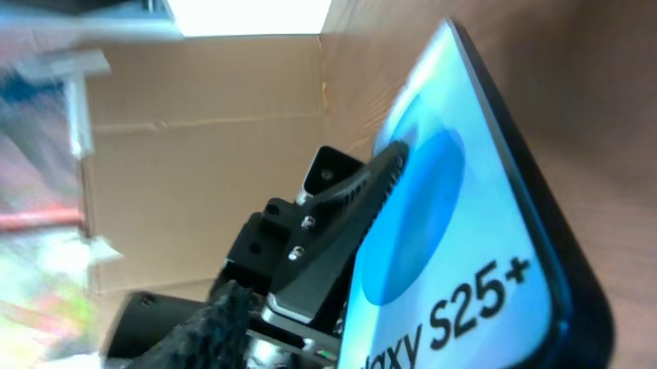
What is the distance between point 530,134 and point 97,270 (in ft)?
2.773

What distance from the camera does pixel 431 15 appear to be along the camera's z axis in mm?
351

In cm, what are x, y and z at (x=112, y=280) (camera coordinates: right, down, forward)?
(-47.1, 21.6, 73.0)

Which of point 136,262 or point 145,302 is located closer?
point 145,302

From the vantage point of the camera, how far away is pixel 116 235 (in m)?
0.738

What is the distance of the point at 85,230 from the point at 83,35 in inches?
17.70

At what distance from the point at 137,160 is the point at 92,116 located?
14.0cm

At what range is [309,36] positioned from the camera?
0.869 meters

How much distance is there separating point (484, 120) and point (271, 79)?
2.658 ft

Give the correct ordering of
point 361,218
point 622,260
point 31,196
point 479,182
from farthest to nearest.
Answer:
point 31,196
point 622,260
point 361,218
point 479,182

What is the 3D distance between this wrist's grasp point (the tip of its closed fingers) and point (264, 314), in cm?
4.8

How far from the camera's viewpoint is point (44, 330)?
0.709 m

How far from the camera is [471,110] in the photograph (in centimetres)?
9.8

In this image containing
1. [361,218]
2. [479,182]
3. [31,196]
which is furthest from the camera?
[31,196]

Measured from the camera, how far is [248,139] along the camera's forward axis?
2.670 ft

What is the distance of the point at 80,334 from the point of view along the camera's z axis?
2.351ft

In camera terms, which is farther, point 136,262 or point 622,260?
point 136,262

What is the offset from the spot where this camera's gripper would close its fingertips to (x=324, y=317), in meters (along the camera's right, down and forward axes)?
(0.000, 0.022, 0.045)

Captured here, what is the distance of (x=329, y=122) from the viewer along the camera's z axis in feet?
2.792

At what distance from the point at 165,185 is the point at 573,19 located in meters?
0.775

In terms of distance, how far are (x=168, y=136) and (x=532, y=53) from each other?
2.458 ft

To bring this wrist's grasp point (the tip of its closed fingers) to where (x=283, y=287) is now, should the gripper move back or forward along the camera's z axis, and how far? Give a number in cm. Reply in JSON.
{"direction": "forward", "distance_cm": 3.2}

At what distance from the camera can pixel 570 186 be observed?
212mm

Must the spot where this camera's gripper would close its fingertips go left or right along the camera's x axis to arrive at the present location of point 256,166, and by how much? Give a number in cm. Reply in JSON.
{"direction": "left", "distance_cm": 16.8}

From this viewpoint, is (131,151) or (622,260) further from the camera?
(131,151)

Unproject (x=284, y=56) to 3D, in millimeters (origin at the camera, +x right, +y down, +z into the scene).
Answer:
(-104, -324, 852)

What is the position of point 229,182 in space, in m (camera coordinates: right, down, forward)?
(-0.229, 0.000, 0.795)
